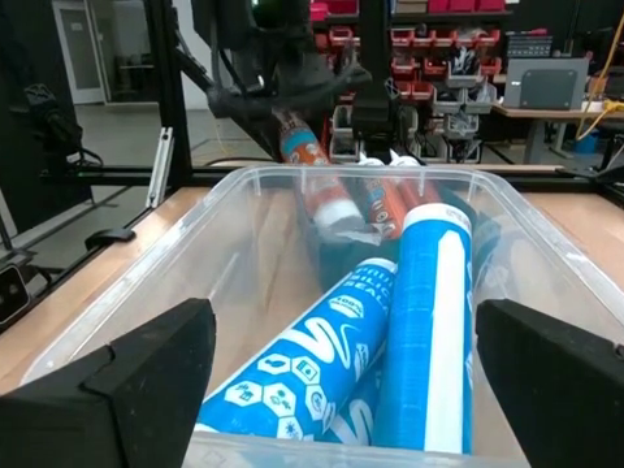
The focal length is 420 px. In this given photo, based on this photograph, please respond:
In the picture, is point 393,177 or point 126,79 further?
point 126,79

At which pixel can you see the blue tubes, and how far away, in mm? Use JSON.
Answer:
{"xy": [427, 324], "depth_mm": 210}

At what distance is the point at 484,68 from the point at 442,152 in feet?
1.469

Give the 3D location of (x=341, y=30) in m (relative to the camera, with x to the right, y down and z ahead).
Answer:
(0.153, -1.067, 2.226)

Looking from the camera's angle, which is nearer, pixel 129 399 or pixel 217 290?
pixel 129 399

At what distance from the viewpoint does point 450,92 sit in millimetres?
2093

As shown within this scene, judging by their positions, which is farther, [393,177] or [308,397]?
[393,177]

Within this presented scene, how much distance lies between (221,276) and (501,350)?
213mm

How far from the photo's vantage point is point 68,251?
257.8cm

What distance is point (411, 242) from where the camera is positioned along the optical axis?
26.5 cm

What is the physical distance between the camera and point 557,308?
0.635 feet

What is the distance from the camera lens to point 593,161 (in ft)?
11.131

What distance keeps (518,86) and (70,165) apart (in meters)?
1.986

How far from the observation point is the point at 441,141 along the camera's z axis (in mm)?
2229

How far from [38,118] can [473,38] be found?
6.136 ft

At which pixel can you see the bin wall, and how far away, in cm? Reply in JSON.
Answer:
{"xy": [264, 195], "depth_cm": 32.9}

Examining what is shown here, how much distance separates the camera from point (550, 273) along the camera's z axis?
201 millimetres

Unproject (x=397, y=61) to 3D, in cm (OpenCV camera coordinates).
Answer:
(41.8, -84.6, 209.0)

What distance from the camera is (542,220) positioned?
0.228m
